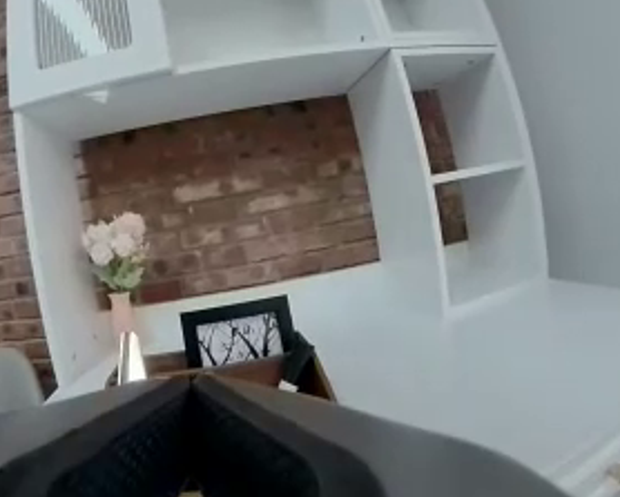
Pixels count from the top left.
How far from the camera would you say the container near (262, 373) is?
About 30.3 cm
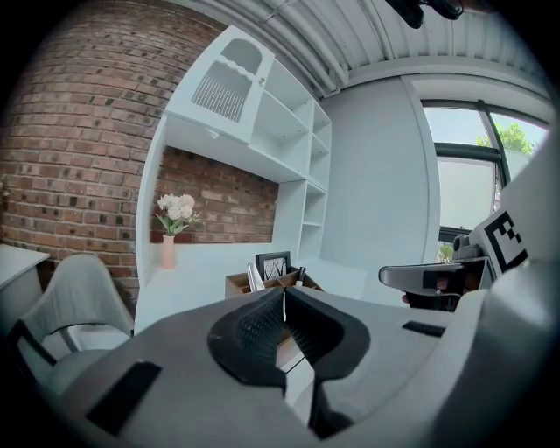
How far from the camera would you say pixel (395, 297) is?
About 71.7 cm
